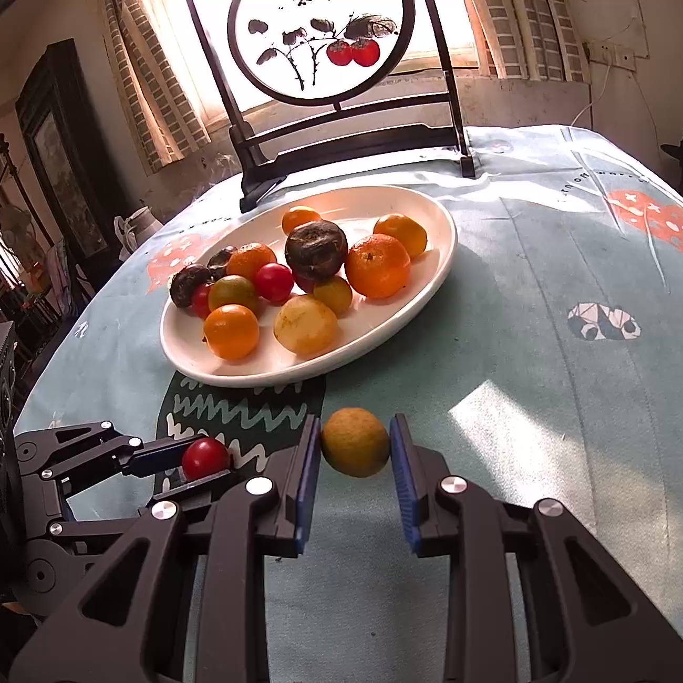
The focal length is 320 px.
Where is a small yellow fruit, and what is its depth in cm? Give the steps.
Pixel: (354, 440)
Edges: (355, 407), (355, 476)
Apparent size = 476 - 407 = 69 px
Real size: about 2.6 cm
Depth = focal length * real size / apparent size = 320 * 2.6 / 69 = 12.1 cm
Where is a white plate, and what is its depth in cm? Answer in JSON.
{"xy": [354, 207], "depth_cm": 32.1}
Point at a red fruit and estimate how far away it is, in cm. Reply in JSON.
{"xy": [205, 456], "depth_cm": 15.6}
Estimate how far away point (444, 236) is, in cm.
22.6
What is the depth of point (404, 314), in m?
0.17
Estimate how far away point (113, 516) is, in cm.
15.9
